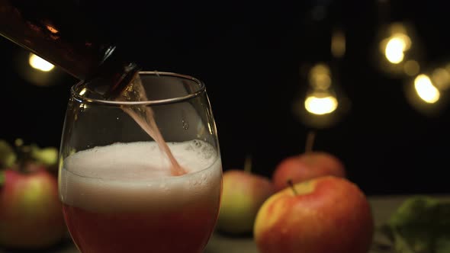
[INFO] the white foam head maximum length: 8 centimeters.
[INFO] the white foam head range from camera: 48 centimeters.
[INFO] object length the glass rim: 7 centimeters.
